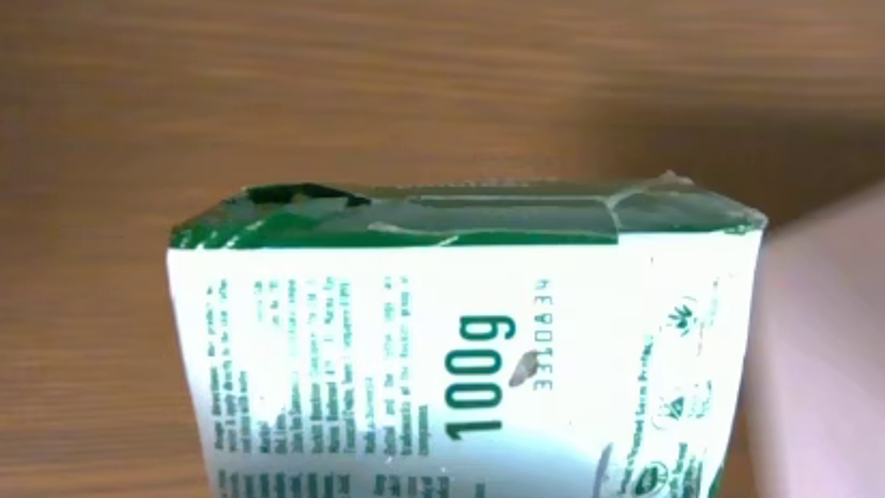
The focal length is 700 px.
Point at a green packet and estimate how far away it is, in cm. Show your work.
Pixel: (465, 340)
Endpoints: (198, 415), (733, 409)
Apparent span = sqrt((733 - 198)**2 + (415 - 409)**2) = 535 px
Real span ~ 5.1 cm
Distance from the camera = focal length * real span / apparent span = 700 * 5.1 / 535 = 6.7 cm
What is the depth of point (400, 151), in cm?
27.5
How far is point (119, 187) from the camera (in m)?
0.254
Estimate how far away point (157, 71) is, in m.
0.267
